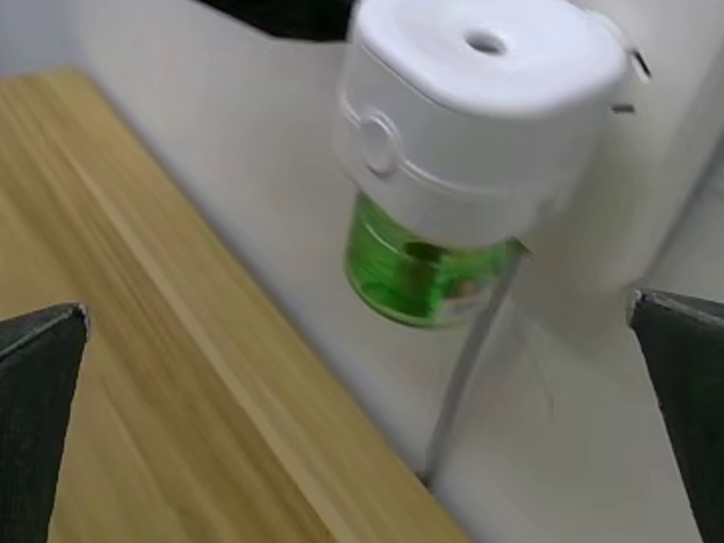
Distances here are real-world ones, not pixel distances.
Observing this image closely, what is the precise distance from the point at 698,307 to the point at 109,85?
56.6cm

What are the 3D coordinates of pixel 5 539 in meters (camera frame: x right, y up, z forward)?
(-0.034, -0.025, 0.072)

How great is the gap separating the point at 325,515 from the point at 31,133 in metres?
0.356

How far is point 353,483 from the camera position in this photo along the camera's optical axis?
0.370 metres

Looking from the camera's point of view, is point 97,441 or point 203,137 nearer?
point 97,441

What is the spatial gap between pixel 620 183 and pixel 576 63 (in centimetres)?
4.8

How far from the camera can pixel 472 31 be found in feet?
0.576

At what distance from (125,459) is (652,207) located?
0.851 feet

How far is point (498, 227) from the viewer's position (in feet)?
0.601

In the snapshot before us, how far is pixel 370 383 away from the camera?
1.342 ft

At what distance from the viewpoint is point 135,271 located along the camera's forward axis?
45.0 centimetres

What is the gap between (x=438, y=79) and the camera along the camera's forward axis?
0.160m

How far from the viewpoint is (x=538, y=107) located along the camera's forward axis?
0.526ft

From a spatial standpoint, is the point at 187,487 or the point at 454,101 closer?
the point at 454,101

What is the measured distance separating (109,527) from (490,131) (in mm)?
257

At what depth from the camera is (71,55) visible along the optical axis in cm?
63.8

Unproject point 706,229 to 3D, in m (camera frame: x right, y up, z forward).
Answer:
(0.096, 0.012, 0.226)

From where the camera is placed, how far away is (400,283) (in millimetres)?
205

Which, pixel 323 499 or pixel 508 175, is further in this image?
pixel 323 499

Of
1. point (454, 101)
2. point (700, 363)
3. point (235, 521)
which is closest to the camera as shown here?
point (700, 363)

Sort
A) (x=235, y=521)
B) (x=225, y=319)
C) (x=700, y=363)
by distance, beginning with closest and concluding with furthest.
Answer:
(x=700, y=363) < (x=235, y=521) < (x=225, y=319)

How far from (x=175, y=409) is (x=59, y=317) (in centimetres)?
30.3

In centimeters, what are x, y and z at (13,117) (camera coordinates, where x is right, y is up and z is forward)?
(-25.8, 11.4, 55.4)
